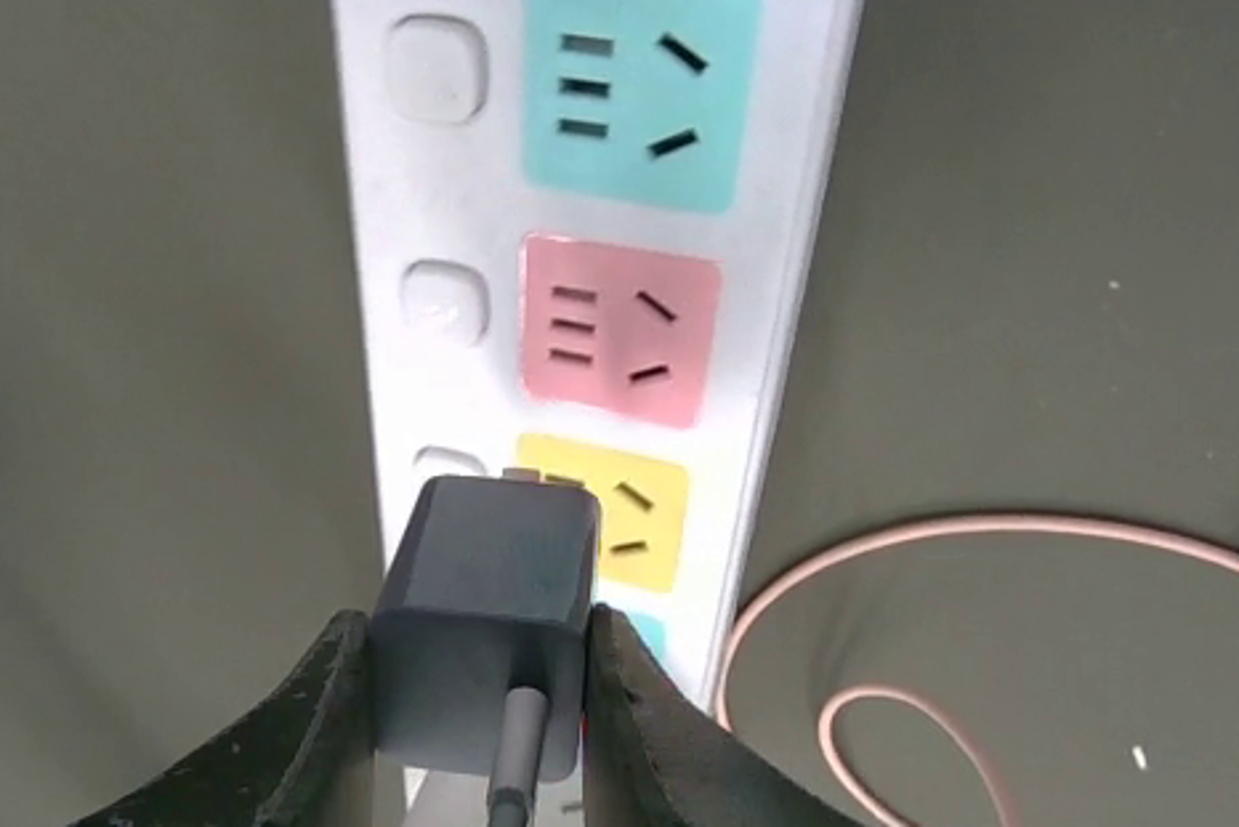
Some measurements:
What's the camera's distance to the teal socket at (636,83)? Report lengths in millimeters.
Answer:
154 millimeters.
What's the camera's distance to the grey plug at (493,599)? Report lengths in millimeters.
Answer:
132 millimeters.
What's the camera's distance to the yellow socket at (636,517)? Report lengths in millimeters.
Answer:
205 millimeters.
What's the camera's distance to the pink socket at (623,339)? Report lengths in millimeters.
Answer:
182 millimeters.
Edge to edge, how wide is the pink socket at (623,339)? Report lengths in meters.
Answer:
I'd say 0.034 meters.
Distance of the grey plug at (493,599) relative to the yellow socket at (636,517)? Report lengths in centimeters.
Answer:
About 7.9 centimeters.
